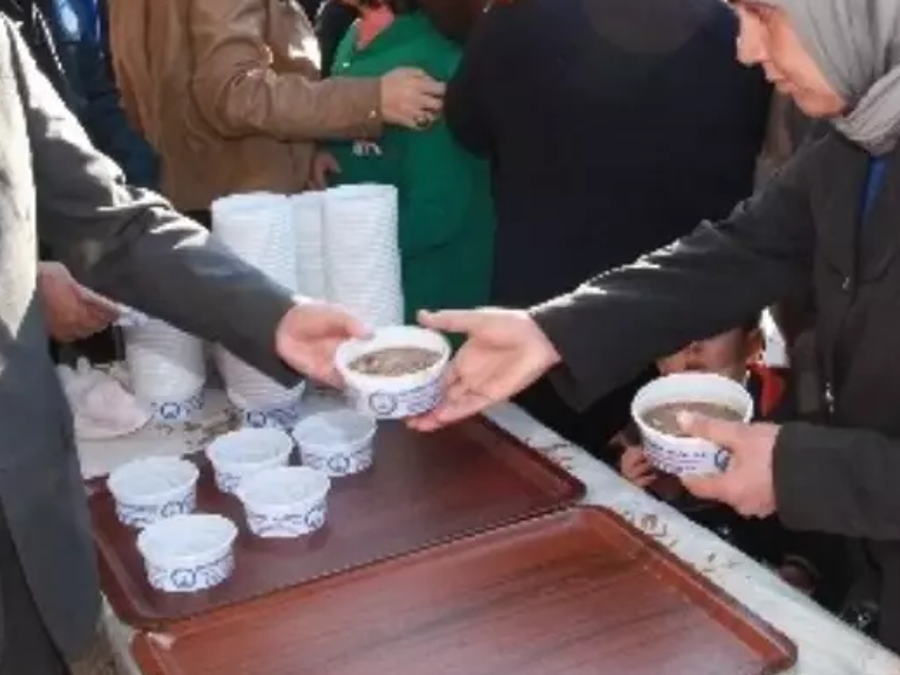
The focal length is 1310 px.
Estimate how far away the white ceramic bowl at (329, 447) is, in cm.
204.1
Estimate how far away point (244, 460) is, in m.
2.00
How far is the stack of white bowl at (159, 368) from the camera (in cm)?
228.3
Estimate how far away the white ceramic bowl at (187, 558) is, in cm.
170.2
